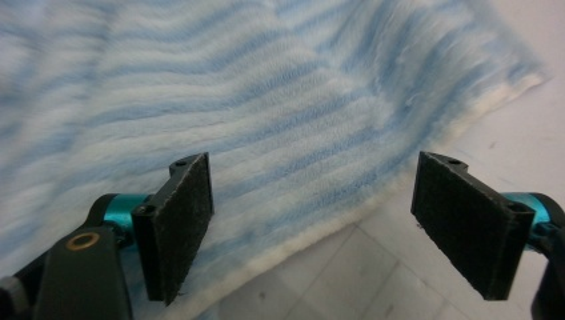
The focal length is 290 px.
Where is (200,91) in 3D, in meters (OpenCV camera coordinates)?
(-0.037, -0.031, 0.133)

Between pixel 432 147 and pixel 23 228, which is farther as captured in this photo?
pixel 432 147

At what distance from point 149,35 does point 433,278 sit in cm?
17.0

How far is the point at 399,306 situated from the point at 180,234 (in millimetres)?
79

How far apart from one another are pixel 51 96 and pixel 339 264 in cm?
14.0

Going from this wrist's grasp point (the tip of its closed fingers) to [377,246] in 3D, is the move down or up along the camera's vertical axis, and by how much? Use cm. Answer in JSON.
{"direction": "down", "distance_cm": 2.6}

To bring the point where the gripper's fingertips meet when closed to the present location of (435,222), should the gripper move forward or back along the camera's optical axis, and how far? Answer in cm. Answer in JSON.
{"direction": "back", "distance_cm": 3.0}

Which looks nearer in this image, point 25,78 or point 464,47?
point 25,78

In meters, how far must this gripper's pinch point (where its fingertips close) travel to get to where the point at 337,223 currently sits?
0.022

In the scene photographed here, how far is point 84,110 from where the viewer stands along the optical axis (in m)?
0.113

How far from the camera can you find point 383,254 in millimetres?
108

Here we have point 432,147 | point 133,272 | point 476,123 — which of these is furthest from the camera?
point 476,123

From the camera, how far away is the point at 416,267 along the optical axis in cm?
10.6

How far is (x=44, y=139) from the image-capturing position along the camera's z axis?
0.103 m

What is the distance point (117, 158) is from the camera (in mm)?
100

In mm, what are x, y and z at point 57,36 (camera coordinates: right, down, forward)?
(-115, -63, 148)

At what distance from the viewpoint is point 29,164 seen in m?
0.098

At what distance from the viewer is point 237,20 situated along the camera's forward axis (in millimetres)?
154

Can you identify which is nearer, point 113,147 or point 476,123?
point 113,147

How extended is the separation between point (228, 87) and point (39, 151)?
0.247 feet

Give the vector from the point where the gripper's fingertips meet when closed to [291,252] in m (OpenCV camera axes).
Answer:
(-0.005, 0.028, -0.006)

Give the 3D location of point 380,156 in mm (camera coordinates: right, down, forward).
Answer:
(40, -1, 117)

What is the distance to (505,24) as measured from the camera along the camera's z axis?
0.166 m

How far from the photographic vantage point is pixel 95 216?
0.232ft

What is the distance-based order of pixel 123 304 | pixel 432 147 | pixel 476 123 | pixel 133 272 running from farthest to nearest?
pixel 476 123 → pixel 432 147 → pixel 133 272 → pixel 123 304

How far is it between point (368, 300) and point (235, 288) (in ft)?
0.153

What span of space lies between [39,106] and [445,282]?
17.9 cm
